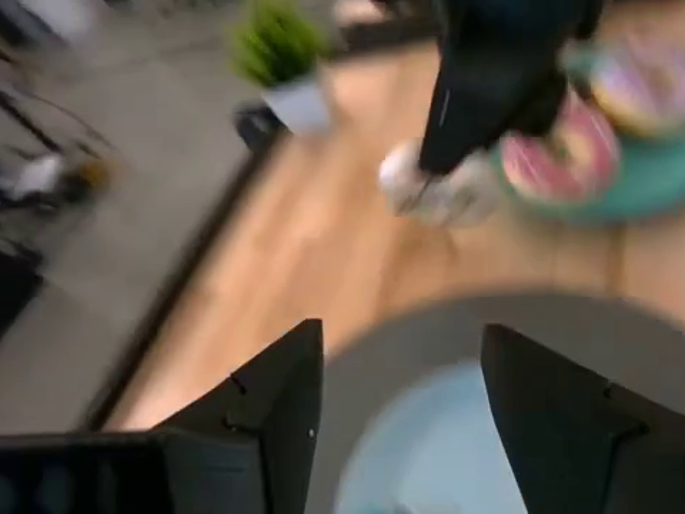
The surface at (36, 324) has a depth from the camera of 239.2 centimeters.
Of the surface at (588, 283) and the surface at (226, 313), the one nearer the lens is the surface at (588, 283).
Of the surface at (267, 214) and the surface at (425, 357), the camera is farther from the surface at (267, 214).
